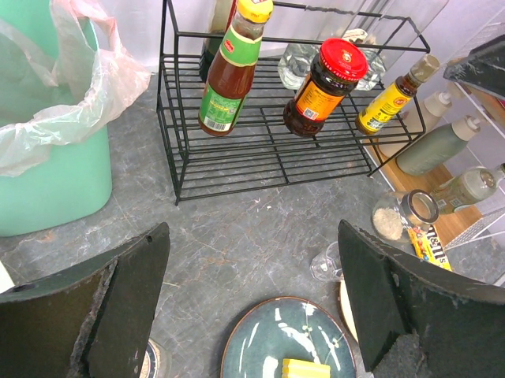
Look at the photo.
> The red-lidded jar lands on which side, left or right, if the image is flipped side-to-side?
Left
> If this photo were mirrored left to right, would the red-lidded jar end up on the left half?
Yes
